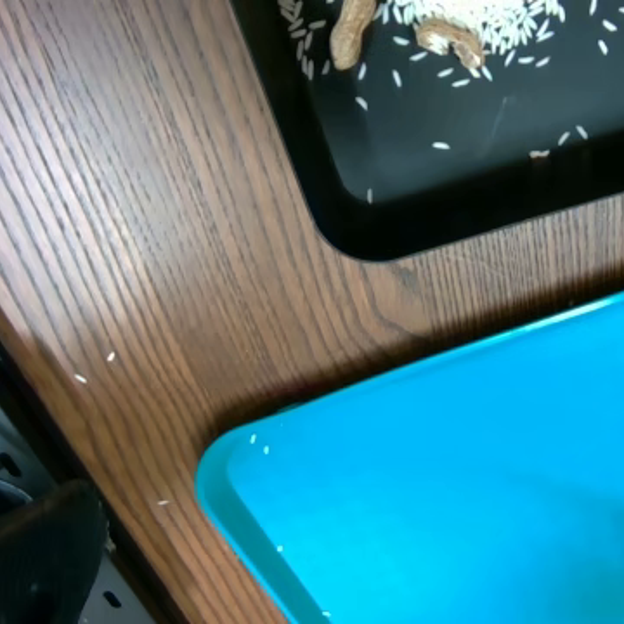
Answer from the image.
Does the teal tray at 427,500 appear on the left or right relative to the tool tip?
Right
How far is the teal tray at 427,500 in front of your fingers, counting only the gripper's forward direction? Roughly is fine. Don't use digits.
Eighteen centimetres
